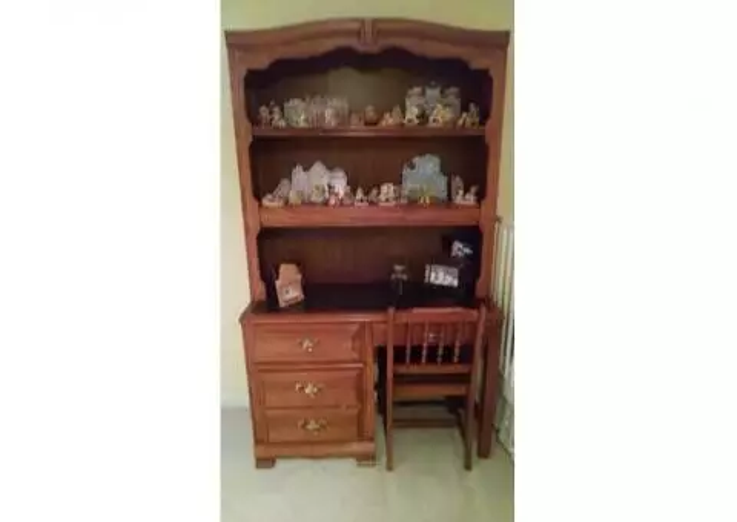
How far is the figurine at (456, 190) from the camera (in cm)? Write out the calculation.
Edges: (456, 174), (457, 202)
True size: about 11.0 cm
Size in pixels = sqrt((457 - 456)^2 + (202 - 174)^2) = 28 px
Focal length: about 570 px
Distance from the camera = focal length * true size / size in pixels = 570 * 11.0 / 28 = 223.9 cm
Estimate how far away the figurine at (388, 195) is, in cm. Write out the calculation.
Edges: (387, 182), (387, 205)
True size: about 8.9 cm
Size in pixels = 205 - 182 = 23 px
Distance from the camera = focal length * true size / size in pixels = 570 * 8.9 / 23 = 220.6 cm
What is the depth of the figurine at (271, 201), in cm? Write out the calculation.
Edges: (261, 198), (284, 203)
True size: about 9.0 cm
Size in pixels = sqrt((284 - 261)^2 + (203 - 198)^2) = 24 px
Distance from the camera = focal length * true size / size in pixels = 570 * 9.0 / 24 = 213.8 cm
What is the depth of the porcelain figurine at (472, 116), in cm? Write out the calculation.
Edges: (471, 102), (472, 127)
True size: about 9.5 cm
Size in pixels = sqrt((472 - 471)^2 + (127 - 102)^2) = 25 px
Distance from the camera = focal length * true size / size in pixels = 570 * 9.5 / 25 = 216.6 cm
